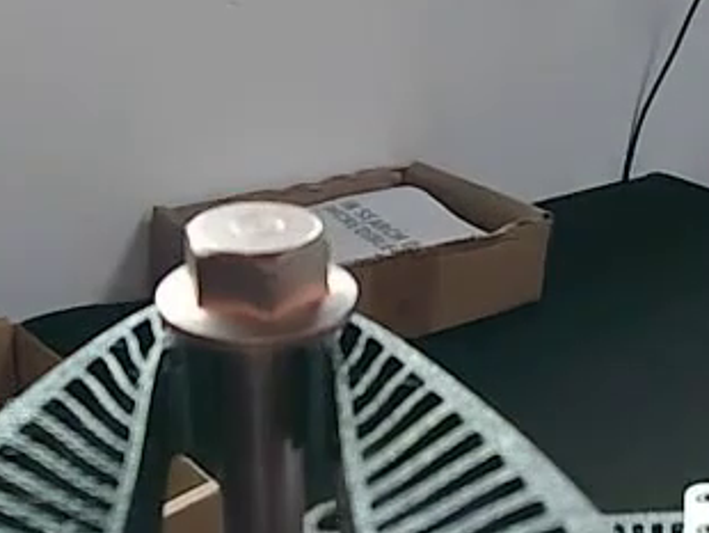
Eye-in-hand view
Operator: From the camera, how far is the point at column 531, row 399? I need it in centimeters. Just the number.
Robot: 54.3
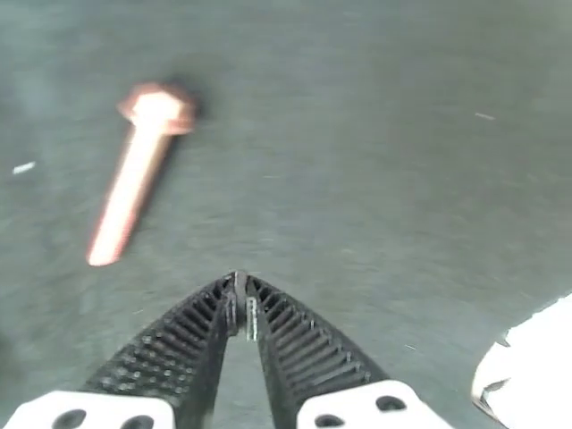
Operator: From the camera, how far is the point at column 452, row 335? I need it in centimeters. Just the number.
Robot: 23.5
